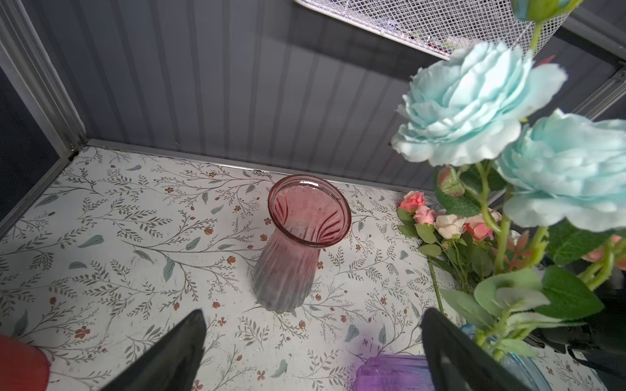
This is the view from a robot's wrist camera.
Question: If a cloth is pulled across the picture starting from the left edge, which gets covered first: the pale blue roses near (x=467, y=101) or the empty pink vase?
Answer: The empty pink vase.

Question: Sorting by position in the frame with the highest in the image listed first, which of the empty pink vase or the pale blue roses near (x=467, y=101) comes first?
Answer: The pale blue roses.

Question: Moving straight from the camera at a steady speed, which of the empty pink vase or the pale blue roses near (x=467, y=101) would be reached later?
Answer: The empty pink vase.

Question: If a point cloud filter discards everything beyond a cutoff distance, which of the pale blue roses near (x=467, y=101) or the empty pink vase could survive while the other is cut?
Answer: The pale blue roses.

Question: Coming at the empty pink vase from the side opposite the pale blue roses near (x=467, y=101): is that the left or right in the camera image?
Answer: Left.

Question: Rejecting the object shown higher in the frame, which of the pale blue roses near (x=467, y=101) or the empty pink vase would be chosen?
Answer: The empty pink vase.

